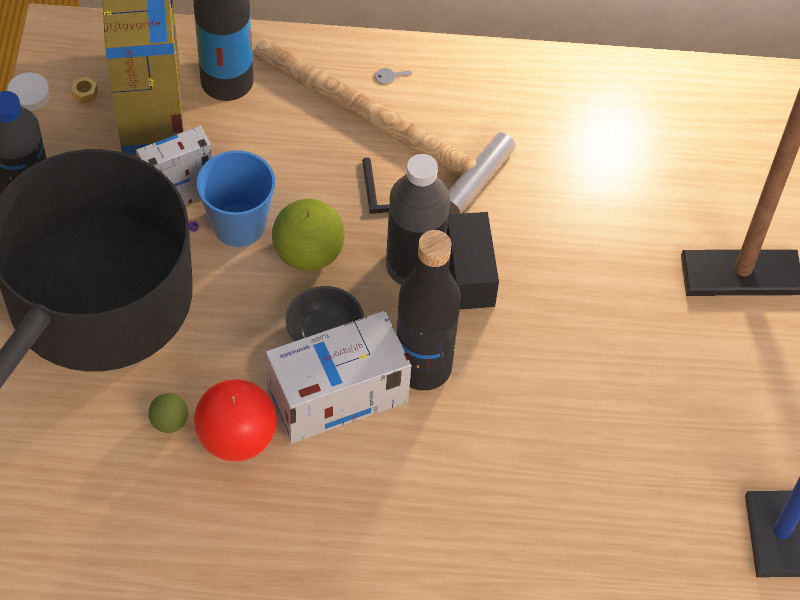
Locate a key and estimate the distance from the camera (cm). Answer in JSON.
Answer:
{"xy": [389, 75], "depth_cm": 208.0}

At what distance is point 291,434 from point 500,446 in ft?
0.692

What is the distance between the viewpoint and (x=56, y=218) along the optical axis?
1948 millimetres

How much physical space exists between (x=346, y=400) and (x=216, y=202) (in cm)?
29.3

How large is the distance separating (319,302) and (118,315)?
0.752ft

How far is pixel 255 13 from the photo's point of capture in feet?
8.148

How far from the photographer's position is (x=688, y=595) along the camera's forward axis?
1.770 metres

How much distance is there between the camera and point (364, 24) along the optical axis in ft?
8.165

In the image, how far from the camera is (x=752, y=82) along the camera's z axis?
209.8 centimetres

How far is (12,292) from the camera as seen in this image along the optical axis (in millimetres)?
1785

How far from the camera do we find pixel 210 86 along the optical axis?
204.3 centimetres

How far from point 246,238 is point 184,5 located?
64.5cm

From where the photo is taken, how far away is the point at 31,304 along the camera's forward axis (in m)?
1.778

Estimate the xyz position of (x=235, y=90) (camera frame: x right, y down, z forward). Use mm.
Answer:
(-184, -234, 2045)

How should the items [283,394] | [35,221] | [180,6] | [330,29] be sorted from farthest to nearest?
[180,6], [330,29], [35,221], [283,394]

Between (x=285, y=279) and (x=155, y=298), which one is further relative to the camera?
(x=285, y=279)

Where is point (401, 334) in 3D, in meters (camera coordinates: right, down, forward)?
(0.001, 0.034, 1.807)

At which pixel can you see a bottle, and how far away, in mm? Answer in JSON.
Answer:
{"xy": [429, 313], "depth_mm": 1751}

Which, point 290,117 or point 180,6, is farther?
point 180,6
